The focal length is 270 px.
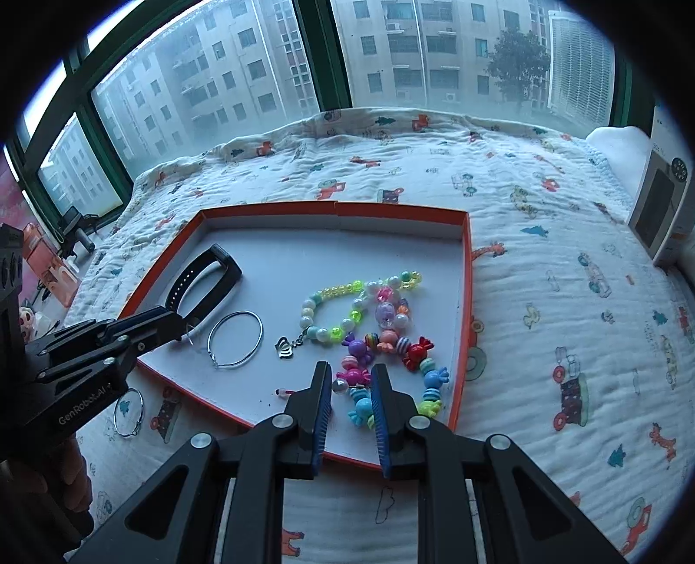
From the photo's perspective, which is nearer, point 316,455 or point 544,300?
point 316,455

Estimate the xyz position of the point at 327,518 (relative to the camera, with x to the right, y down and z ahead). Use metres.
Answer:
(-0.012, 0.119, 0.109)

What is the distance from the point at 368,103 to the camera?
376mm

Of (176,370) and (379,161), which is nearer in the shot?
(176,370)

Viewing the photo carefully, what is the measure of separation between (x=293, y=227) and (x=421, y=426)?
23.6 centimetres

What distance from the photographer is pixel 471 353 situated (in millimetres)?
155

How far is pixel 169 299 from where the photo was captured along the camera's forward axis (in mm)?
215

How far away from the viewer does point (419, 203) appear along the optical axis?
0.256 metres

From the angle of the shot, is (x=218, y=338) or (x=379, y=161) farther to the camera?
(x=379, y=161)

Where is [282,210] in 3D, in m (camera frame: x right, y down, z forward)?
(-0.067, -0.090, 0.254)

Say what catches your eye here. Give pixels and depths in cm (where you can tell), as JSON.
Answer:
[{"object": "candy-bead bracelet", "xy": [392, 343]}, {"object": "tray", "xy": [467, 303], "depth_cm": 14.6}]

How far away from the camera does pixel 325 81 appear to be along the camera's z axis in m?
0.323

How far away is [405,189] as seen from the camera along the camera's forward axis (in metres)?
0.274

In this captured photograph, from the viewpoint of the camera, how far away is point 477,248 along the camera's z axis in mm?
207

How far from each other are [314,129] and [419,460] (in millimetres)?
466

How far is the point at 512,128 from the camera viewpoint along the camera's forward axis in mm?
329

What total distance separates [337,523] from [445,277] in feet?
0.593

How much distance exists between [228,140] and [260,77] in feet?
0.518
